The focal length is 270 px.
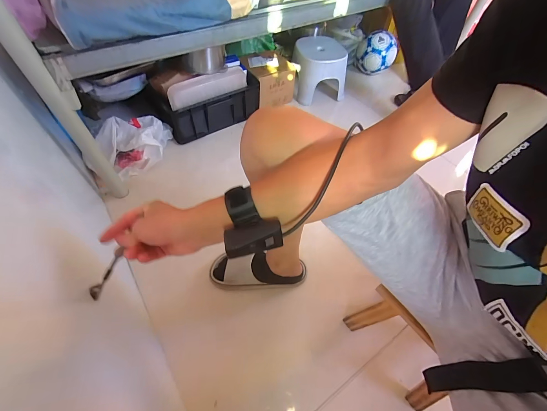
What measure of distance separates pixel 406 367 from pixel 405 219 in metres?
0.450

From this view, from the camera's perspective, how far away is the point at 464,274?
37.2 cm

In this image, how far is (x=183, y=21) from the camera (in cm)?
66.8

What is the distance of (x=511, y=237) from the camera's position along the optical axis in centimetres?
22.7

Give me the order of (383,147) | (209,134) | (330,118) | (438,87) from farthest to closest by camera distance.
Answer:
(330,118) > (209,134) > (383,147) > (438,87)

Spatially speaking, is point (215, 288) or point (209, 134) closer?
point (215, 288)

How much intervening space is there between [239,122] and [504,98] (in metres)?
1.070

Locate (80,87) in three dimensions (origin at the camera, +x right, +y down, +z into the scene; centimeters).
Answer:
(-67.0, -40.8, 92.1)

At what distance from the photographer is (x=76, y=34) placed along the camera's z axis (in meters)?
0.572

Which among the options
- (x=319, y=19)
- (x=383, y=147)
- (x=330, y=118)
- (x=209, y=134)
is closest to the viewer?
(x=383, y=147)

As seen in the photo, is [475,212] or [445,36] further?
[445,36]

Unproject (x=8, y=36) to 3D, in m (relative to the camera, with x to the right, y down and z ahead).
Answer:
(-0.529, -0.337, 0.531)

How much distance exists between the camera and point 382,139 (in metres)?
0.303

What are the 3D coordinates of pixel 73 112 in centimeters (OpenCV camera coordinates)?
(-51.4, -23.7, 68.1)

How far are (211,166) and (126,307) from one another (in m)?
0.589

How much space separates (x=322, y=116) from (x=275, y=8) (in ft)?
1.854

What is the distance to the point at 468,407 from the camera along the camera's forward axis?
0.332m

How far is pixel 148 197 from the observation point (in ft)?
3.110

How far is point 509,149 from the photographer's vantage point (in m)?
0.229

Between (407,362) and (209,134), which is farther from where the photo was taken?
(209,134)

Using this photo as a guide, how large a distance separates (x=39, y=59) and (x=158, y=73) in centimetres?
49.7

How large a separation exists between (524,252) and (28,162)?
1001 mm

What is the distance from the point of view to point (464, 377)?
343 millimetres
